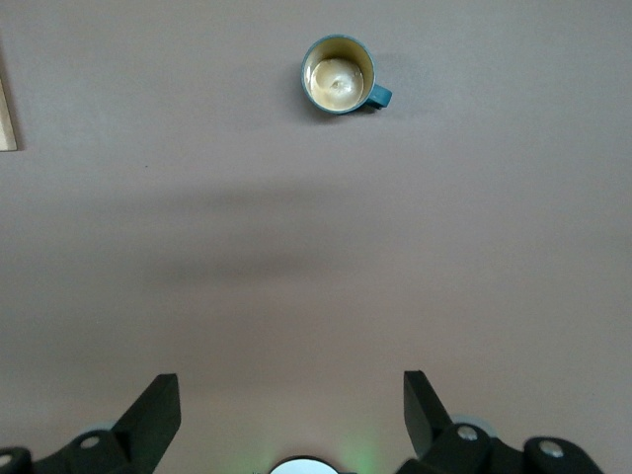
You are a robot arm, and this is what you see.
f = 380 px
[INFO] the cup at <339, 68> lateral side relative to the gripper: Right.
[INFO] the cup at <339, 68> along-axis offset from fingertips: 14.7 inches.
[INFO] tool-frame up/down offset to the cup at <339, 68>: 9.6 inches up.
